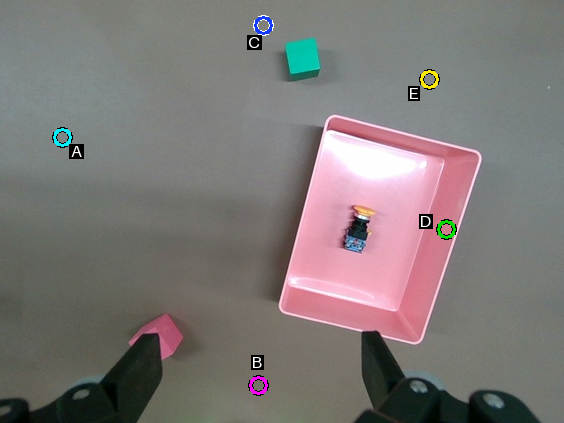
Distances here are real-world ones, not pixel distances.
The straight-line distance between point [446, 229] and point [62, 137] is 68.9 centimeters.
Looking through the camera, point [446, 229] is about 55.3 centimeters away.
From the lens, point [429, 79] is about 58.0 centimeters away.
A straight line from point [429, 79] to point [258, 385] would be 65.4 centimeters long.
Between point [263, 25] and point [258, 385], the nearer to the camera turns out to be point [263, 25].
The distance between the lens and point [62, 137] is 61.2 centimeters.
